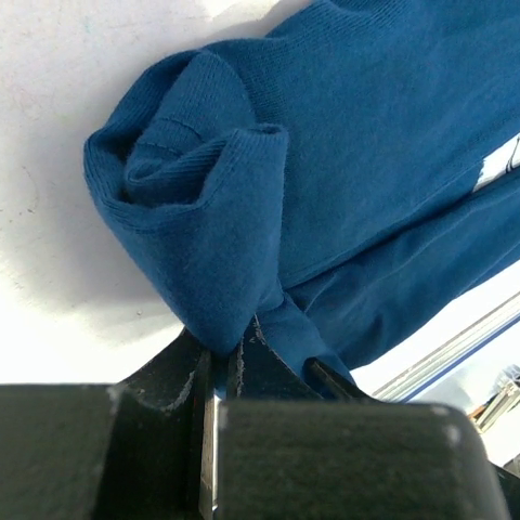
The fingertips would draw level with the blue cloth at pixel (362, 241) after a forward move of 3.0 cm.
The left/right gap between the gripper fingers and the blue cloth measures 5.0 cm to the right.
